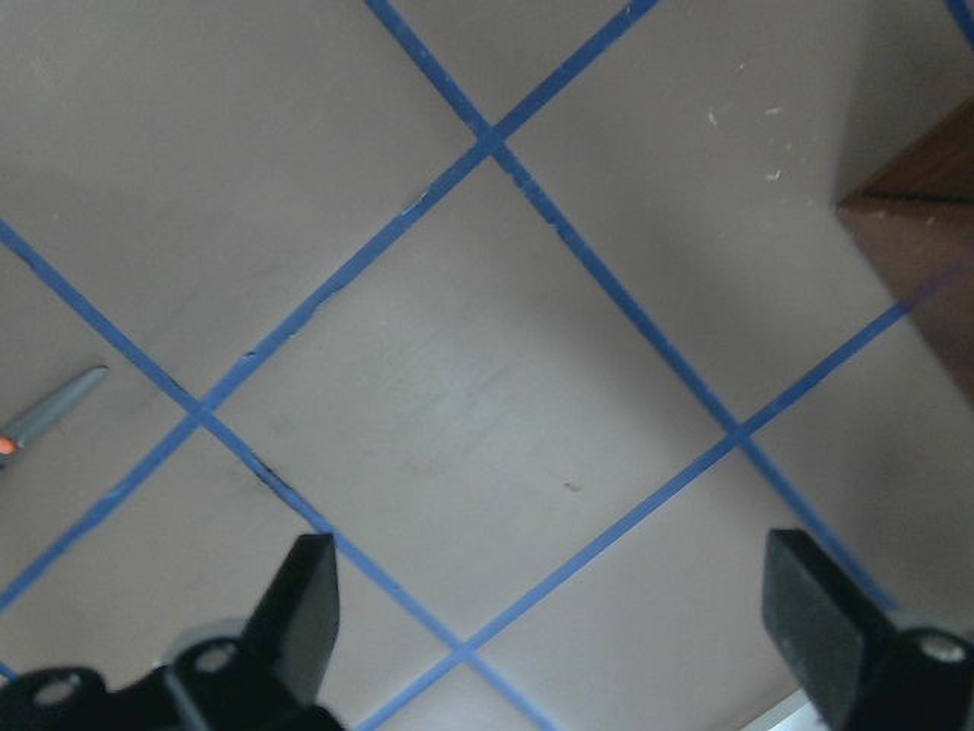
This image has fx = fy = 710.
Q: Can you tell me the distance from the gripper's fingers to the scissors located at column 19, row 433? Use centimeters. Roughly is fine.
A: 42 cm
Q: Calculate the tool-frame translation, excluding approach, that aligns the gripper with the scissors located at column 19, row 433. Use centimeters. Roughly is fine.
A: left by 32 cm; down by 6 cm
